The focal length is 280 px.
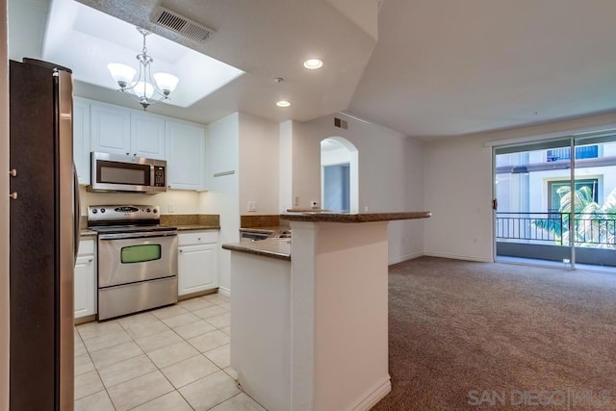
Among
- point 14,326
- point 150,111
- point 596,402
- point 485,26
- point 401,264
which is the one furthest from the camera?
point 401,264

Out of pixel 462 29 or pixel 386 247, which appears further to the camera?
pixel 462 29

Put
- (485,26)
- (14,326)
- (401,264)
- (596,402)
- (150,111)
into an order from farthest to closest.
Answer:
(401,264) → (150,111) → (485,26) → (596,402) → (14,326)

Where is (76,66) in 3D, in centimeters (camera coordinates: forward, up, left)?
(264, 132, 220)

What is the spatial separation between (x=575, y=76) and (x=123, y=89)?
4815mm

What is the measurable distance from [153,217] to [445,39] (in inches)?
150

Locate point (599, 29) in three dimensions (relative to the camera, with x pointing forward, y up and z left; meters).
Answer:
(2.38, 1.51, -2.50)

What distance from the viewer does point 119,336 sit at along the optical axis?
2.53 m

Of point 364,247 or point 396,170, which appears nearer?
point 364,247

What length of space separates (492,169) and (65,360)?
670cm

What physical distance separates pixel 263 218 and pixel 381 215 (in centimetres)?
261

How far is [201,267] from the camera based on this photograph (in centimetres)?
364

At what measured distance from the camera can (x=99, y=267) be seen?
112 inches

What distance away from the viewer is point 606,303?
3.22 meters

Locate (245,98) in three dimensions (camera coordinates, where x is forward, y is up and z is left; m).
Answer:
(3.06, 1.18, 0.68)

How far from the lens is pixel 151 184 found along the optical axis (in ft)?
11.2

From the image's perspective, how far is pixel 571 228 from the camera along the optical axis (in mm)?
4934

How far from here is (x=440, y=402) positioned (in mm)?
1618

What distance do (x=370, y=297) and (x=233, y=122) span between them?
288 cm

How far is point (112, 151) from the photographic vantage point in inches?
125

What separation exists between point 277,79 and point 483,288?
3.80 m

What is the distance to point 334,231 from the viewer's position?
1.37 meters

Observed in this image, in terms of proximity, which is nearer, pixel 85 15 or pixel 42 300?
pixel 42 300
